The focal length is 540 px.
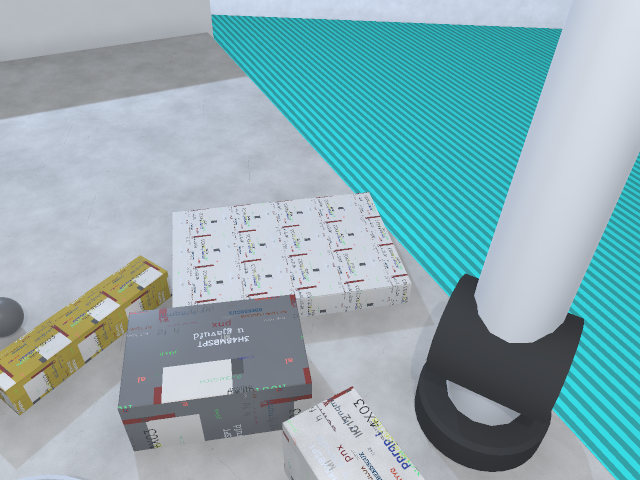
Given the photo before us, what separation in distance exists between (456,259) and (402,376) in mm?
1127

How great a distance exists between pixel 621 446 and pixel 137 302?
109.3cm

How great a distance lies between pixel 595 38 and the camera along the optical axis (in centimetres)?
29.6

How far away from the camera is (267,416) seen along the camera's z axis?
457 mm

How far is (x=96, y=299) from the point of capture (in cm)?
53.5

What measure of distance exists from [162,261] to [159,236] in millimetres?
47

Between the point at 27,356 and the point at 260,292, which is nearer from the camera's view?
the point at 27,356

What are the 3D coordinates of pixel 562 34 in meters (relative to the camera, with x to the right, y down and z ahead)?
(0.142, -0.120, 0.319)

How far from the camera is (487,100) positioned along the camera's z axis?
239.6cm

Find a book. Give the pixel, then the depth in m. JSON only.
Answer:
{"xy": [288, 255], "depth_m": 0.605}

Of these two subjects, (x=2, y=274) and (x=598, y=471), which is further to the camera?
(x=2, y=274)

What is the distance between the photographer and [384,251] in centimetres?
61.4

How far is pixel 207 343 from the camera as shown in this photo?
464 mm

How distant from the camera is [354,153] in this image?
2.03m

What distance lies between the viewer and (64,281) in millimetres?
606

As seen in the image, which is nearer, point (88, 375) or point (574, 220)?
point (574, 220)

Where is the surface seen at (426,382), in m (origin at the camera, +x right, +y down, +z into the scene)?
(0.093, 0.124, 0.475)

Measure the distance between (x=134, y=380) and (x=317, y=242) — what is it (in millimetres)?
262
